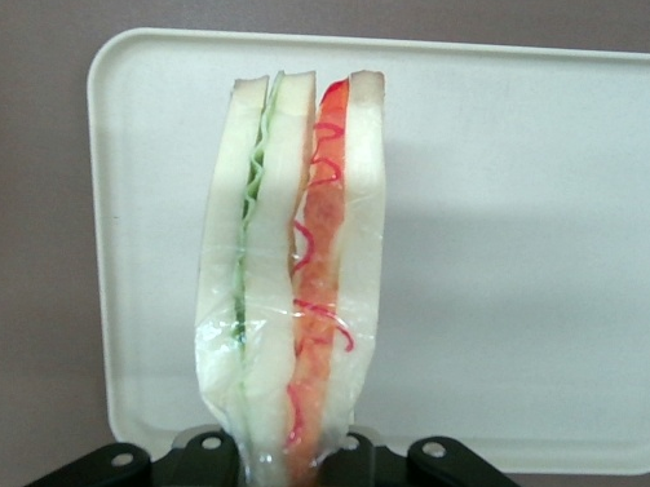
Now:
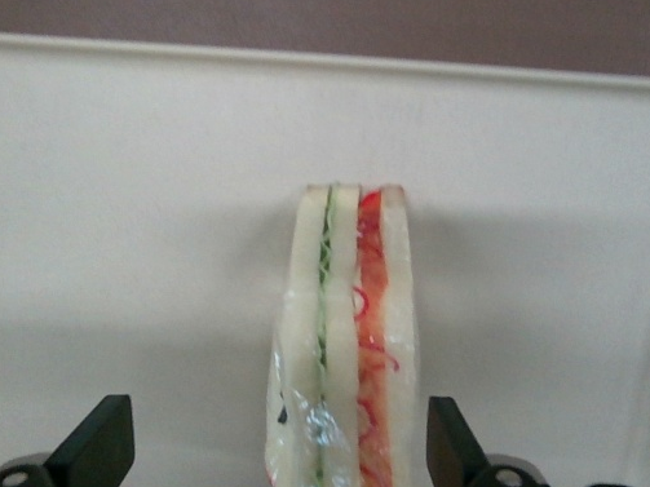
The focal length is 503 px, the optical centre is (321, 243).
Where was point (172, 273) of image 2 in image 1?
hidden
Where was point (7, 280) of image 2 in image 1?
[165, 233]
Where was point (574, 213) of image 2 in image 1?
[630, 169]
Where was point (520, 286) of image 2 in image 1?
[585, 230]
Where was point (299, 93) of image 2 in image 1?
[410, 73]
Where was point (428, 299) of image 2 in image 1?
[510, 241]
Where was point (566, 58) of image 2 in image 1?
[627, 41]
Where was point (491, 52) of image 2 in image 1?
[566, 37]
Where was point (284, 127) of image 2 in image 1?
[398, 101]
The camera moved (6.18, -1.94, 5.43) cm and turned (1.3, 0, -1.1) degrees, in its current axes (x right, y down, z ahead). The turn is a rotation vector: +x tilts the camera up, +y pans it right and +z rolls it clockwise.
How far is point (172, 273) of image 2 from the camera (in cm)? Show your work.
Match in image 1: hidden, so can't triangulate
Estimated depth ~ 24.6 cm
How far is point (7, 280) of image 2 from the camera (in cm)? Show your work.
Match in image 1: (165, 233)
Lens distortion: small
Corrected for the turn = (165, 233) rotated by (-1.3, 0, 1.1) degrees = (165, 241)
Disparity in x = 165 - 7 = 158 px
Pixels from centre = 165 - 321 = -156 px
Depth = (focal length * move right - pixels from centre * move ahead) / disparity = (503 * 6.18 - (-156) * 5.43) / 158 = (3108.54 - (-847.08)) / 158 = 3955.62 / 158 = 25.0 cm
